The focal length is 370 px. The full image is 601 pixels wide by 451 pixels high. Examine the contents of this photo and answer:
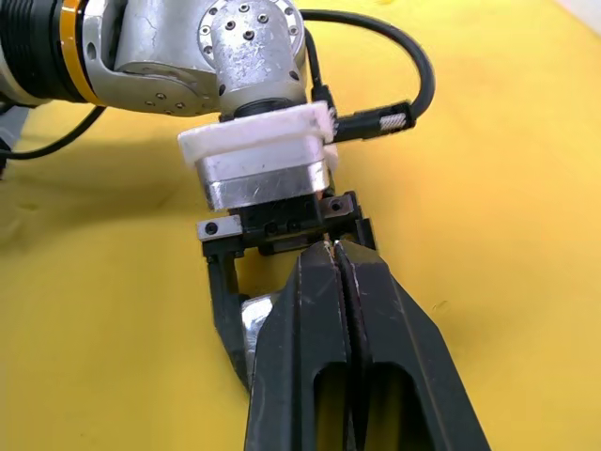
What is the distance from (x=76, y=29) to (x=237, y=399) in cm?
19.8

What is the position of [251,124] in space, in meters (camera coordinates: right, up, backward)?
(-0.016, 0.033, -0.122)

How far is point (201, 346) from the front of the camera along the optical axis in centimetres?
17.8

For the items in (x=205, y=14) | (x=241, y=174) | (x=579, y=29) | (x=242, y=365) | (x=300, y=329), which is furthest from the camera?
(x=579, y=29)

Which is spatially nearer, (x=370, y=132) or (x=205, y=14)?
(x=370, y=132)

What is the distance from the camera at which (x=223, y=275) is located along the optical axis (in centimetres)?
17.3

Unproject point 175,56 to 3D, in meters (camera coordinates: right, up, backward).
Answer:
(-0.063, 0.084, -0.185)

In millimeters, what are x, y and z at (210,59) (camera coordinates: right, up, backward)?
(-46, 83, -186)

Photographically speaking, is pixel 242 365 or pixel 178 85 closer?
pixel 242 365

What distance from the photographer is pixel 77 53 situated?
0.186 metres

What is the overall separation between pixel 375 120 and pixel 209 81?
0.312 feet

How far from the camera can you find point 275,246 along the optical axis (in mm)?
200

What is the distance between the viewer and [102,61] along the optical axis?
18.7 centimetres

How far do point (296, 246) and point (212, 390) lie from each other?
8.2cm

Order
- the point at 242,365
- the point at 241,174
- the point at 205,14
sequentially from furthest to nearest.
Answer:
the point at 205,14 > the point at 242,365 > the point at 241,174

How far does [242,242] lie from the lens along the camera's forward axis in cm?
17.8

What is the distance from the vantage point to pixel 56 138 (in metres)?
0.281

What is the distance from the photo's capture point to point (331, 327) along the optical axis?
0.204 ft

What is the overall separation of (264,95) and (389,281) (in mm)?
129

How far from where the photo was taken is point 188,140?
0.120 metres

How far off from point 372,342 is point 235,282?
4.89 inches

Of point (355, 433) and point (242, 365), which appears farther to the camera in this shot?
point (242, 365)

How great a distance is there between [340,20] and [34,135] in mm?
251
